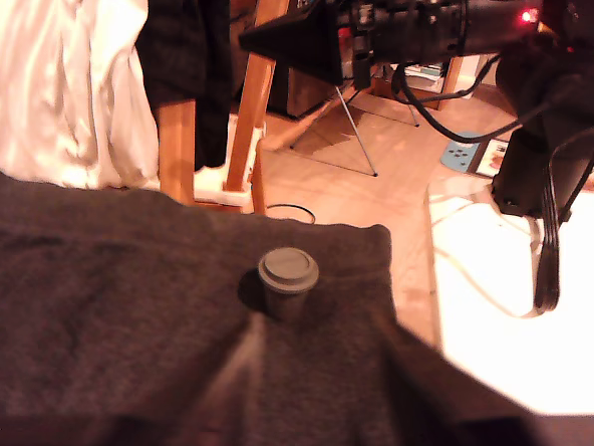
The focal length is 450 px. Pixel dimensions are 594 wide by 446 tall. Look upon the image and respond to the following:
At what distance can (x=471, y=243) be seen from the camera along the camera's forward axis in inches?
13.60

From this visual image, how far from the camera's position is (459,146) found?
2198 millimetres

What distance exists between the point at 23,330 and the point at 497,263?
310 millimetres

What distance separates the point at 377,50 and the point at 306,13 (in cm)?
5.4

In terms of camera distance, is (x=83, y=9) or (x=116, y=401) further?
(x=83, y=9)

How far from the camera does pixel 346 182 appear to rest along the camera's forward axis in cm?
187.2

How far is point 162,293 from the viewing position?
0.957 ft

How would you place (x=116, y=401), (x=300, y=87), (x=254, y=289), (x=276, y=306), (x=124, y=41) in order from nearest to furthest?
(x=116, y=401) → (x=276, y=306) → (x=254, y=289) → (x=124, y=41) → (x=300, y=87)

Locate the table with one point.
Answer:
(104, 322)

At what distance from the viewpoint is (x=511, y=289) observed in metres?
0.305

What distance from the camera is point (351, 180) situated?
1.889 metres

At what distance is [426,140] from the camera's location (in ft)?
7.363

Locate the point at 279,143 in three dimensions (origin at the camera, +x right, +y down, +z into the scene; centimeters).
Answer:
(-8.3, -37.6, 213.5)

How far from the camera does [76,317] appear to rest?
10.70 inches

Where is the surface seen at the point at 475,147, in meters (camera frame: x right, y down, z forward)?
(0.863, -0.367, 2.204)

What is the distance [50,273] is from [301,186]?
1556 mm

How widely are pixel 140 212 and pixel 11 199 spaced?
0.105 m

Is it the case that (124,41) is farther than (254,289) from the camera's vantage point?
Yes
